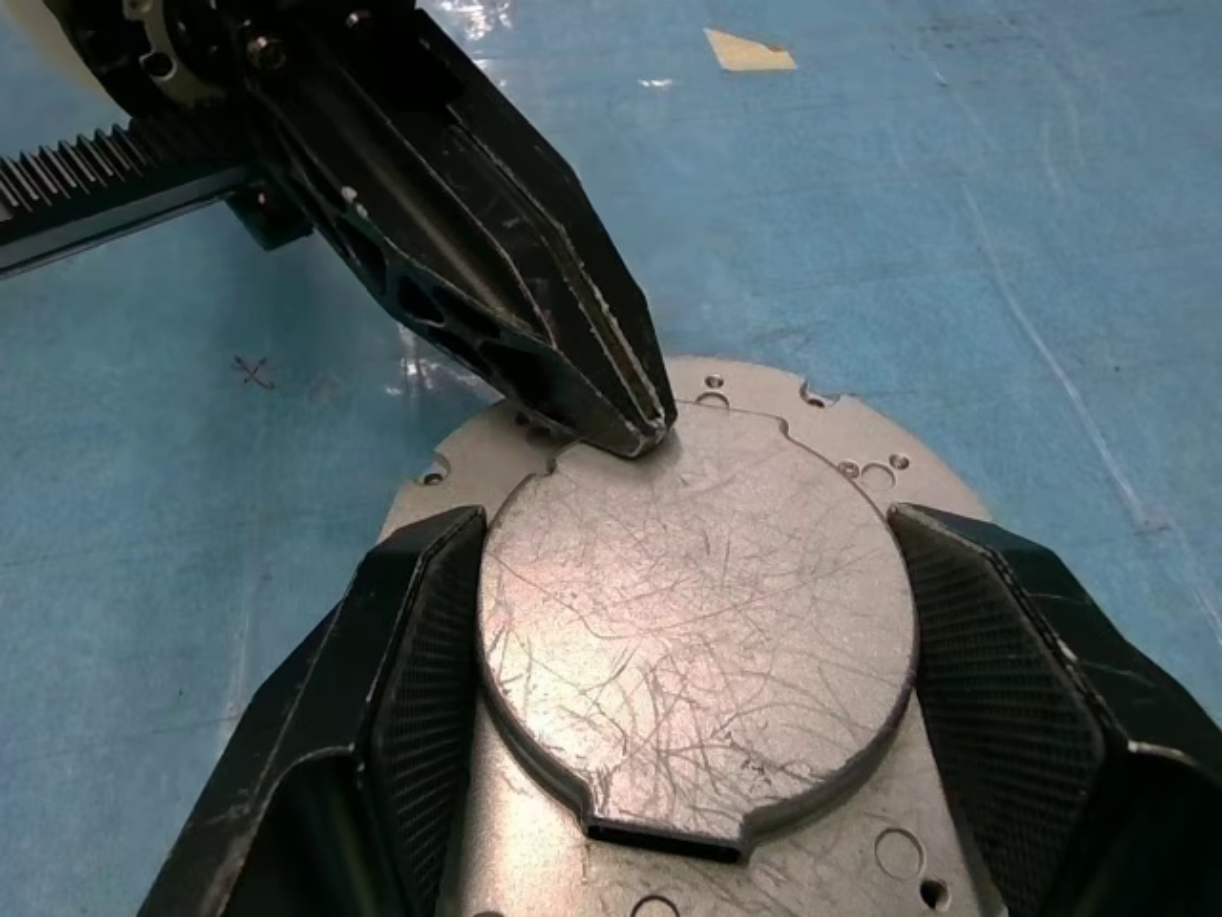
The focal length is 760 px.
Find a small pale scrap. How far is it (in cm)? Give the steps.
Position in the image: (736, 52)
Opposite edges: (710, 47), (793, 69)
Apparent span = sqrt((793 - 710)^2 + (69 - 47)^2) = 86 px
True span: about 2.9 cm
Distance from the camera = focal length * true span / apparent span = 760 * 2.9 / 86 = 25.6 cm
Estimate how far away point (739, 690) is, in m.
0.084
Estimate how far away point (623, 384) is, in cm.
9.7
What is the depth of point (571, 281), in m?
0.099
